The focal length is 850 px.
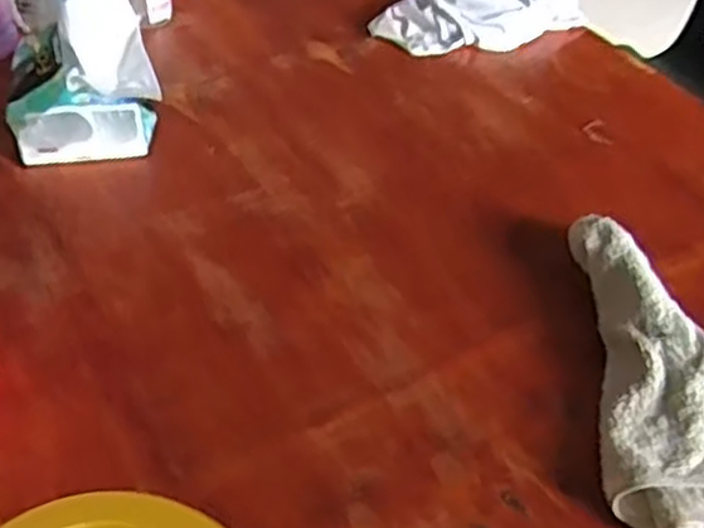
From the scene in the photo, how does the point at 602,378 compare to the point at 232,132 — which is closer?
the point at 602,378

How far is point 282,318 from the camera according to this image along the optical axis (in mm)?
591

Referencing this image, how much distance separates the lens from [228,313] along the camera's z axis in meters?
0.58

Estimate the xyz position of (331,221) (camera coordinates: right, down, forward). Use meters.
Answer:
(-0.016, -0.033, 0.678)

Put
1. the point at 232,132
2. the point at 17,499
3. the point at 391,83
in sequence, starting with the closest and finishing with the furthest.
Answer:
the point at 17,499 < the point at 232,132 < the point at 391,83

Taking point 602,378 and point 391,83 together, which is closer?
point 602,378

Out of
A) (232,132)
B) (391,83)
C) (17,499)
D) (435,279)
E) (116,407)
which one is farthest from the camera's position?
(391,83)

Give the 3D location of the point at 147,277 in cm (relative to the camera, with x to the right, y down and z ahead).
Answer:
(-14.6, 1.0, 60.2)

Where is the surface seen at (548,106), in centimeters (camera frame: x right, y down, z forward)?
(18.0, -14.4, 81.2)

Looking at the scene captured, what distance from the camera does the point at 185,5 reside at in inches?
35.52

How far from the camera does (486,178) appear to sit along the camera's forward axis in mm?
736

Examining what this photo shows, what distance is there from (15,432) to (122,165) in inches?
10.65

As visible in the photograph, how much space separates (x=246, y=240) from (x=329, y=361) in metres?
0.13

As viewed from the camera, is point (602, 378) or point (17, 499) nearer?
point (17, 499)

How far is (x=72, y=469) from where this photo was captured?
488mm

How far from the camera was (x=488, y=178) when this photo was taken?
73.4 cm

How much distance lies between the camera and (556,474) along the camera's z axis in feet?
1.71

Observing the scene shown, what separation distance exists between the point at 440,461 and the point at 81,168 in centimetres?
37.9

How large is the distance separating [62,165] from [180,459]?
0.30 metres

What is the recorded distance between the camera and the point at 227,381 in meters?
0.54

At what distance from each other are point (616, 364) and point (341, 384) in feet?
0.60

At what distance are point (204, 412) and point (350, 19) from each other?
1.657 feet

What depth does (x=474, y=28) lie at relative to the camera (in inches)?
34.69
